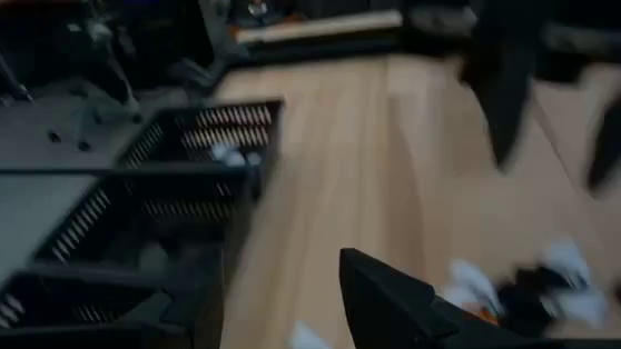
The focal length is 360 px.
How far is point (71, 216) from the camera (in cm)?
29.5
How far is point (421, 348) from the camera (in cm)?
6.5
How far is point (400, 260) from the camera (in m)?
0.258
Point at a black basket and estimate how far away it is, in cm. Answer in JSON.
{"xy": [153, 220], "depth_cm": 35.0}
